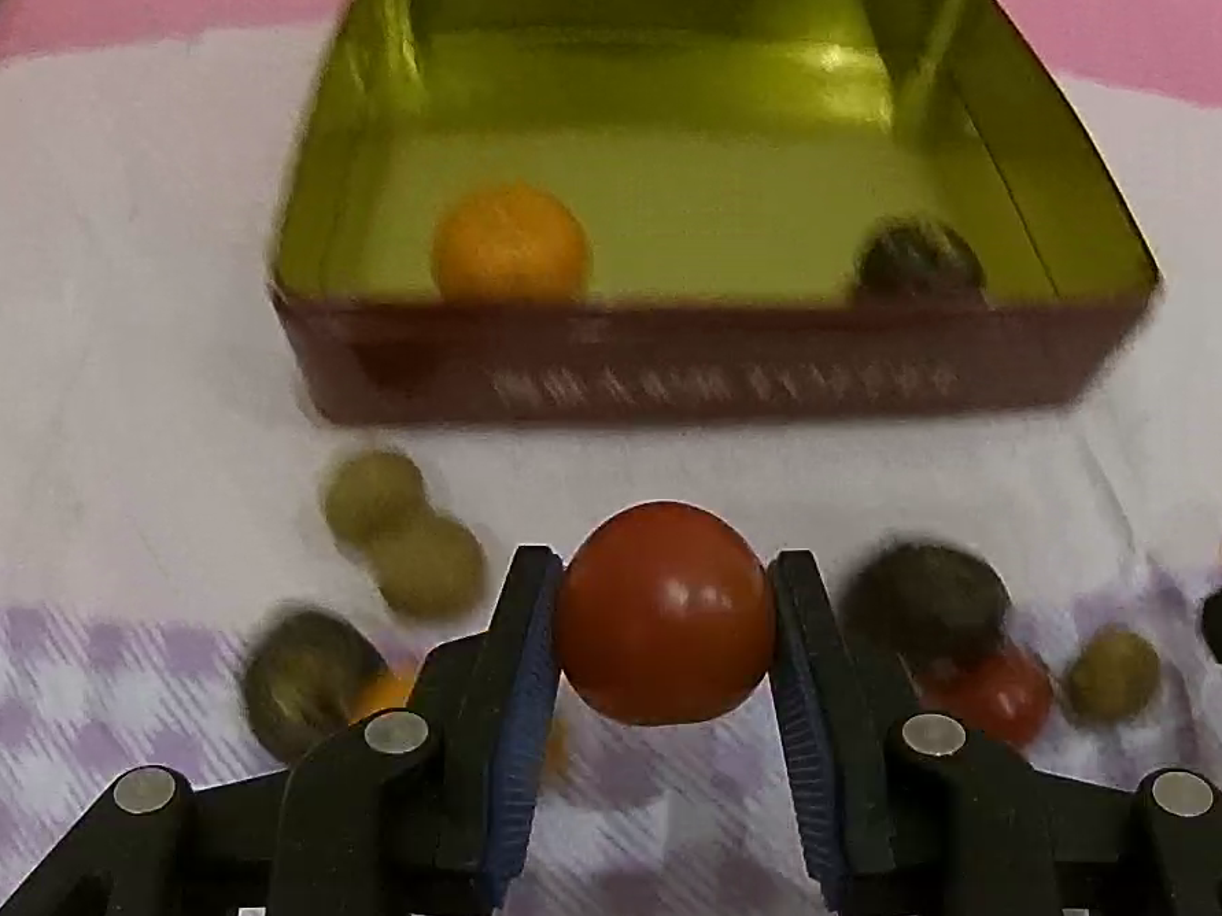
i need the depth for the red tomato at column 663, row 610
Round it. 10 centimetres
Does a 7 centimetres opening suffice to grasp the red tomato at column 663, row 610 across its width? yes
